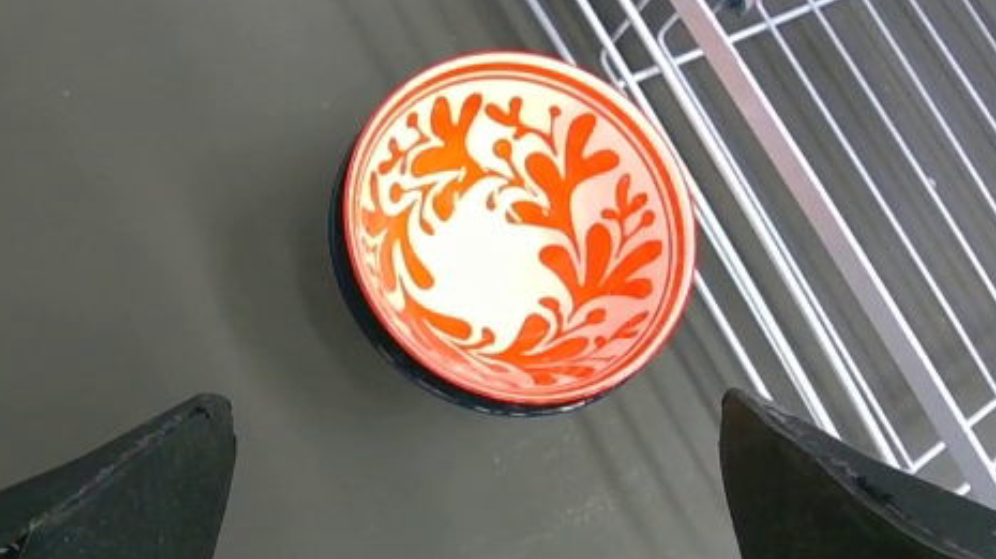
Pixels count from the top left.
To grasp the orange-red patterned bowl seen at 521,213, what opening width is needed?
4.5 inches
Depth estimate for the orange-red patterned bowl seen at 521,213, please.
12.1 inches
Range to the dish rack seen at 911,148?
15.7 inches
